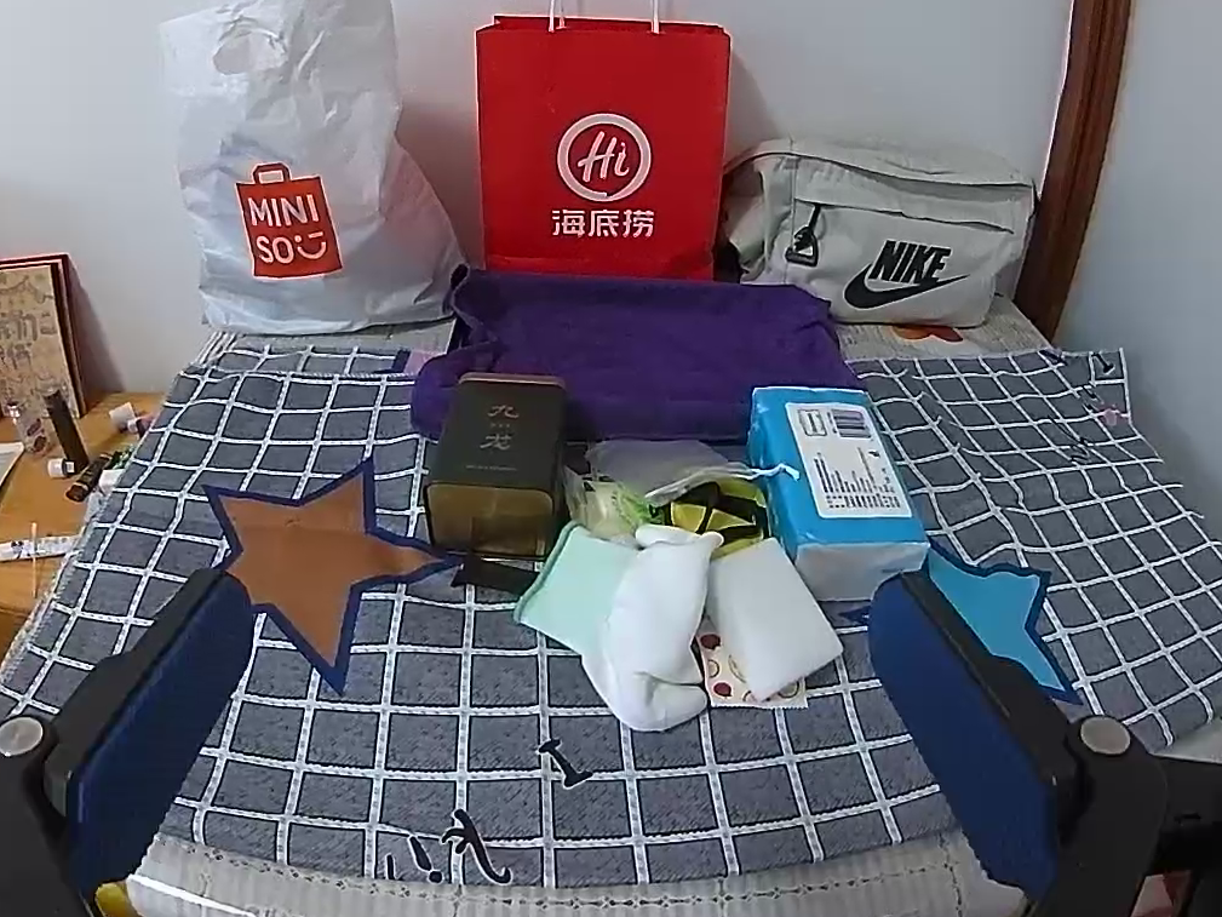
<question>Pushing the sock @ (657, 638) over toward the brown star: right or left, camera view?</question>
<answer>Left</answer>
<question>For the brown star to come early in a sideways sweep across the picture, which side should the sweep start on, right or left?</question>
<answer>Left</answer>
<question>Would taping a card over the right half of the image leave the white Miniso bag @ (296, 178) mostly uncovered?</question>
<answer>Yes</answer>
